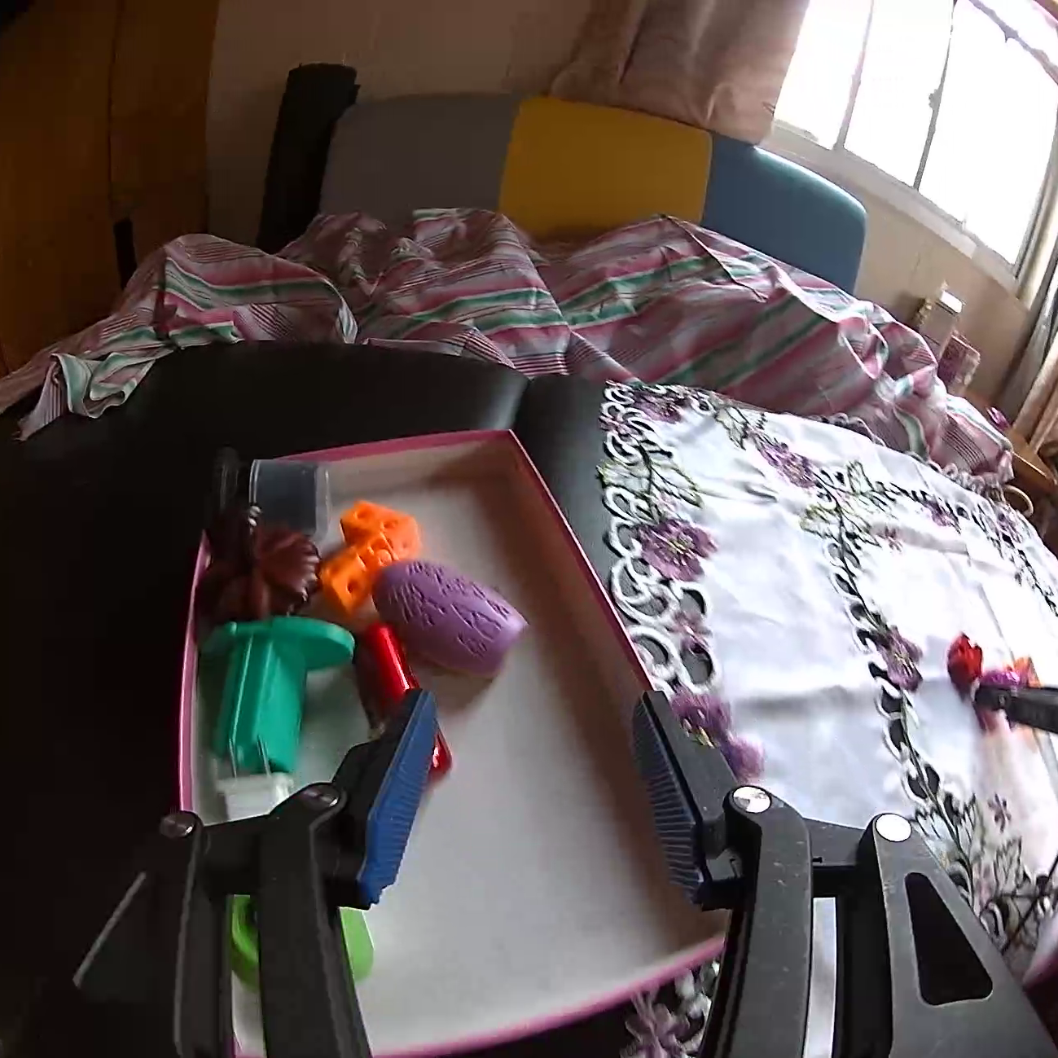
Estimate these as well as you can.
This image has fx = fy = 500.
Question: Tell me the width of the purple egg at (448, 618) in the real world. (Unit: centimeters)
Answer: about 4.0 cm

Question: The striped cloth at (660, 298) is how far from the camera in centimeters?
Answer: about 61.4 cm

